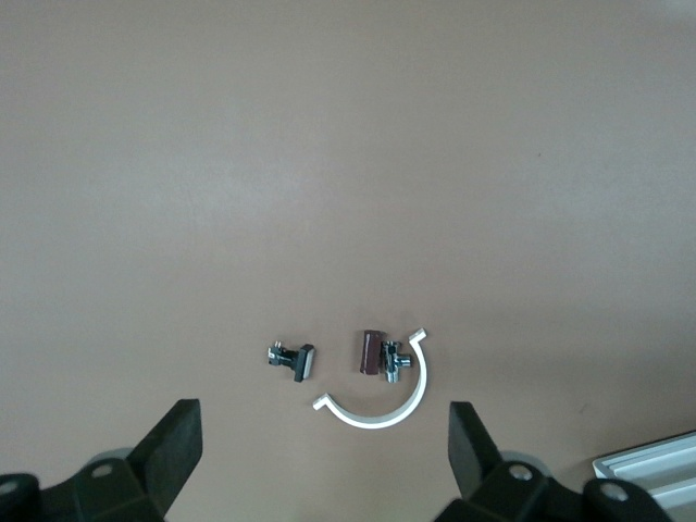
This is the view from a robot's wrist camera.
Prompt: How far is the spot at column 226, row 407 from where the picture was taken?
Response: About 0.650 m.

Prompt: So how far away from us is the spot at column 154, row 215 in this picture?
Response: About 0.636 m from the camera.

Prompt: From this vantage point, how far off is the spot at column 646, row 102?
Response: The spot at column 646, row 102 sits about 0.599 m away.

